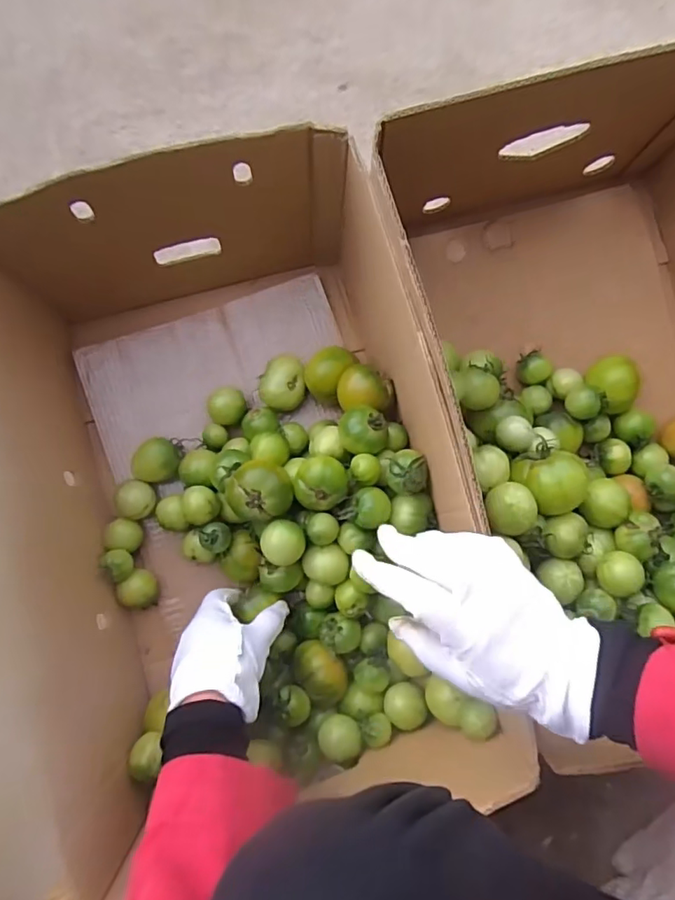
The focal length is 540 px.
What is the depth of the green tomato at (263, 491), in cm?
51.5
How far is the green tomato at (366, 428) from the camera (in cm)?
52.1
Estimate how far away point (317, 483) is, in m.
0.489
